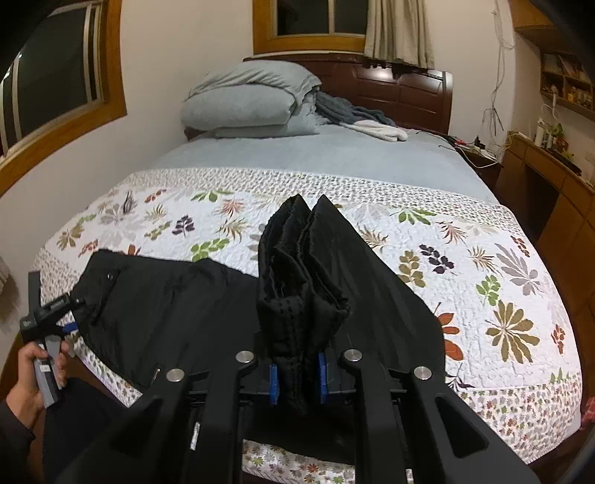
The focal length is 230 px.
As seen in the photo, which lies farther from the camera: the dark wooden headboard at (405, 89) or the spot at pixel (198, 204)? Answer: the dark wooden headboard at (405, 89)
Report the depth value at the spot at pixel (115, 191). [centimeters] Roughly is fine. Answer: about 71 centimeters
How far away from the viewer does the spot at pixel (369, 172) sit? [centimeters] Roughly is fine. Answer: about 76 centimeters
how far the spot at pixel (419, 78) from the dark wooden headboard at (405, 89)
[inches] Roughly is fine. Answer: about 7 inches
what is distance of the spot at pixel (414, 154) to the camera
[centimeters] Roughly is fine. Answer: about 94 centimeters
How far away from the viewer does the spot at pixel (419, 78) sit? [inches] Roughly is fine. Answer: about 48 inches
